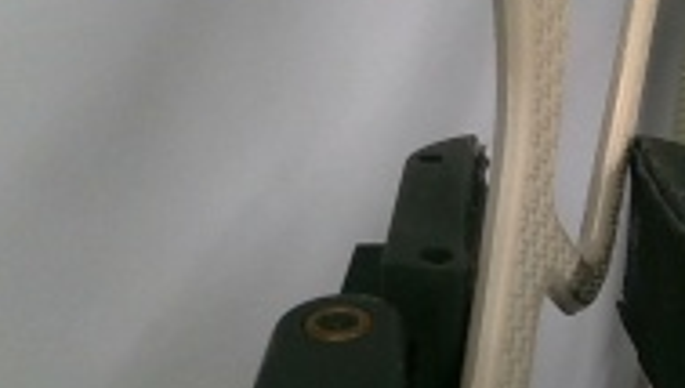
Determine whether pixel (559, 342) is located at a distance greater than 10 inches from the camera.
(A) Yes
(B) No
(B) No
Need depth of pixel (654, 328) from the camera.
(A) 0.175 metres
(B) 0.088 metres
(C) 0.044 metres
(B) 0.088 metres
